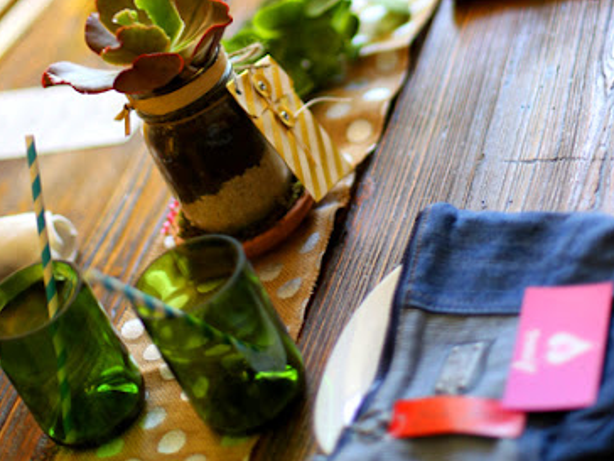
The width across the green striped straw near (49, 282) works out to 0.7 cm.
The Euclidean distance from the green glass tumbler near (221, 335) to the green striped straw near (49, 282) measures 13.3 cm.
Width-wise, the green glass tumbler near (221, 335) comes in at 7.7 cm.
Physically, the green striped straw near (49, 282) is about 19.8 cm in length.
